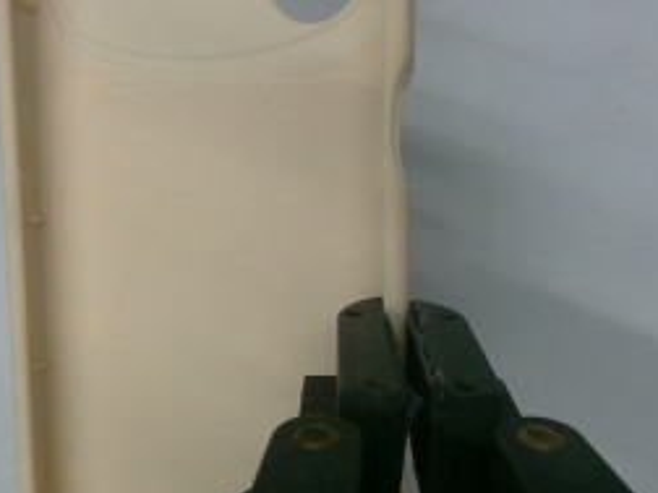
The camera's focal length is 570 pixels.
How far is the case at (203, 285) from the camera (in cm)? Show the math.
True span ≈ 6.5 cm
Opposite edges: (11, 285), (406, 285)
Span in the image = 406 - 11 = 395 px
Depth = focal length · true span / span in the image = 570 · 6.5 / 395 = 9.4 cm
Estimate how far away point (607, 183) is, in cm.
15.0
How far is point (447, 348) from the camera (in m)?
0.08
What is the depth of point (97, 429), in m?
0.10
